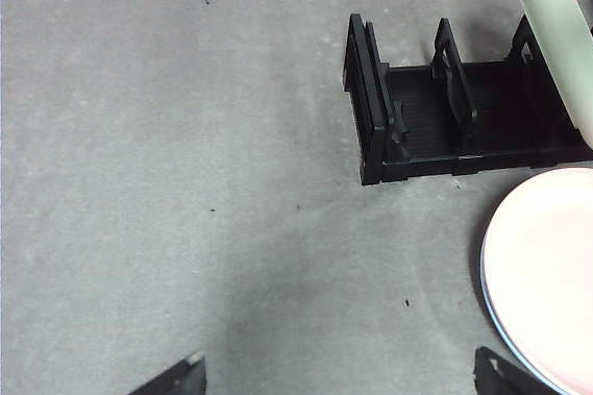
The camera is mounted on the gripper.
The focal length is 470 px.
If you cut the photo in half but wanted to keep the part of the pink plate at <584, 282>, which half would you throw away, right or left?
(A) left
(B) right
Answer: A
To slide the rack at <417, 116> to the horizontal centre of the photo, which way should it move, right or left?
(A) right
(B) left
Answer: B
